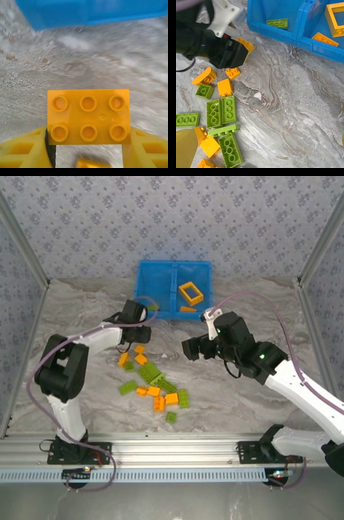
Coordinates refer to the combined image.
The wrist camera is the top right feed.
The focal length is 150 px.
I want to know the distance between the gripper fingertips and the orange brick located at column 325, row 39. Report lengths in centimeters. 36.1cm
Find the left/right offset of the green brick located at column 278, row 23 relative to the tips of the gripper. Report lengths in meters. Right: 0.031m
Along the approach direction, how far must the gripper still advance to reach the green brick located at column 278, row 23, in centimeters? 41.2cm
